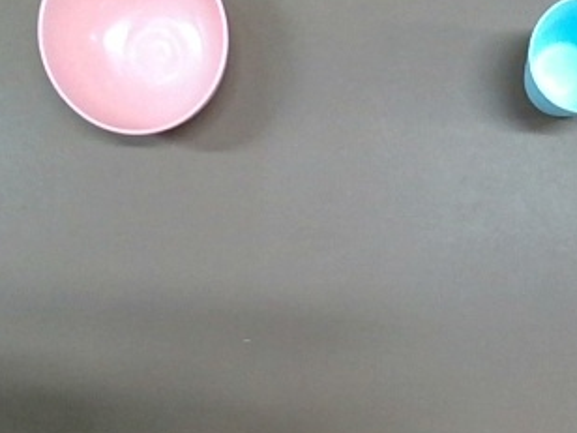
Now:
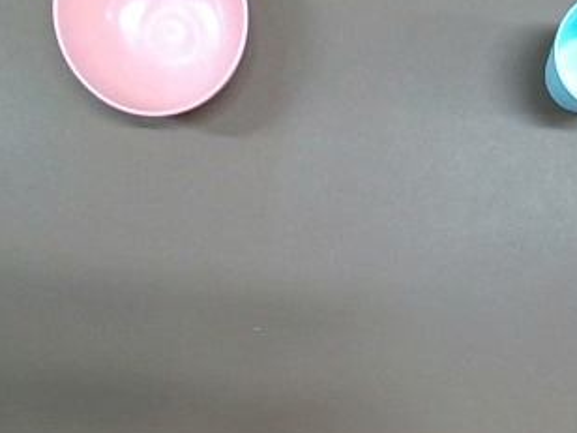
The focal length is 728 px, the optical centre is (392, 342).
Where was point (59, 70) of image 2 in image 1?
[47, 92]
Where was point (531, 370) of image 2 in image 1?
[521, 373]
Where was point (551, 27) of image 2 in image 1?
[527, 33]
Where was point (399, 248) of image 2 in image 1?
[386, 256]
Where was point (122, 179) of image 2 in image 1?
[112, 197]
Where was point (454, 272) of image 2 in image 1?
[441, 278]
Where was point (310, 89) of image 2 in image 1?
[292, 102]
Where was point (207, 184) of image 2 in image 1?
[194, 199]
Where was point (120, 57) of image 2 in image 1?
[106, 78]
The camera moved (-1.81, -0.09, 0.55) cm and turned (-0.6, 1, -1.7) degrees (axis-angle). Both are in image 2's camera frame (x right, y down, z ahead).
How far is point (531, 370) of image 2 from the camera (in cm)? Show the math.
Match in image 1: (521, 373)
Lens distortion: small
Corrected for the turn = (521, 373) rotated by (0.6, -1, 1.7) degrees = (507, 369)
Shift in x = 507 - 531 = -24 px
Pixels from centre = 507 - 392 = 115 px
Depth = (focal length · move right - pixels from centre · move ahead) / shift = (728 · (-1.81) - 115 · 0.55) / (-24) = (-1317.68 - 63.25) / (-24) = -1380.93 / (-24) = 57.5 cm
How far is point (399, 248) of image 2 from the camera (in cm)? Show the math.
Match in image 1: (386, 256)
Lens distortion: small
Corrected for the turn = (386, 256) rotated by (0.6, -1, 1.7) degrees = (376, 248)
Shift in x = 376 - 399 = -23 px
Pixels from centre = 376 - 392 = -16 px
Depth = (focal length · move right - pixels from centre · move ahead) / shift = (728 · (-1.81) - (-16) · 0.55) / (-23) = (-1317.68 - (-8.8)) / (-23) = -1308.88 / (-23) = 56.9 cm
